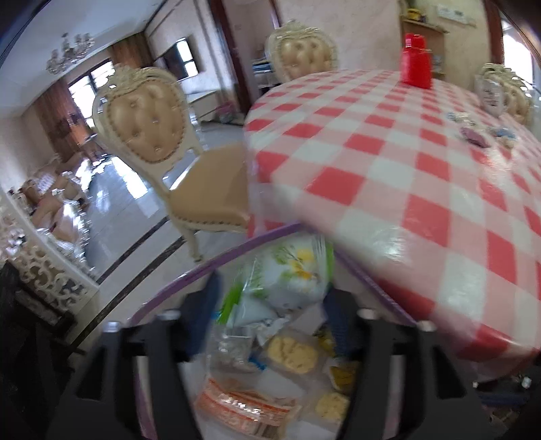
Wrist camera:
Q1. How far from the camera would you say the point at (213,201) is?
A1. 741mm

Q2. What depth does the camera see the red-and-white checked cloth at (423,162) at?
A2. 229mm

Q3. Out of the point at (97,228) and the point at (101,295), which one is the farther away?
A3. The point at (97,228)

